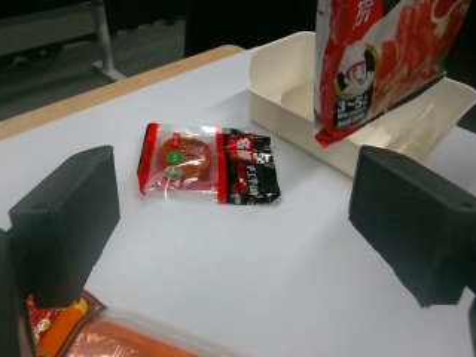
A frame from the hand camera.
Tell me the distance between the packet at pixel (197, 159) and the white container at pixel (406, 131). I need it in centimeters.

approximately 23.8 cm

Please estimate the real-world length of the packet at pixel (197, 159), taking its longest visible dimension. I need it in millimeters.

approximately 152 mm

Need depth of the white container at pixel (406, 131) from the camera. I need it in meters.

approximately 0.361 m

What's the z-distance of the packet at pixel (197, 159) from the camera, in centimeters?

approximately 35.6 cm

